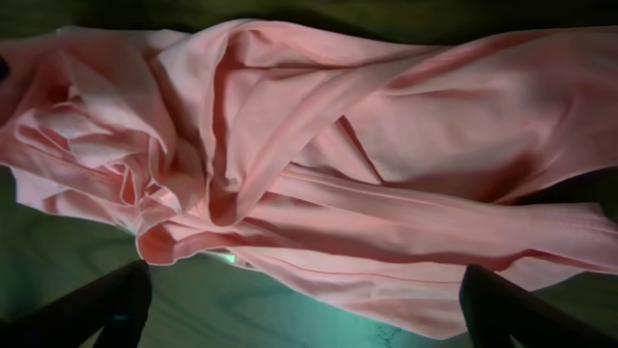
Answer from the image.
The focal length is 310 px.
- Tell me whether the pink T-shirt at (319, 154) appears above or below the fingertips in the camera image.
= above
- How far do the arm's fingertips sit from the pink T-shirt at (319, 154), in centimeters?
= 12.2
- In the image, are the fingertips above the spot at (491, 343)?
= yes
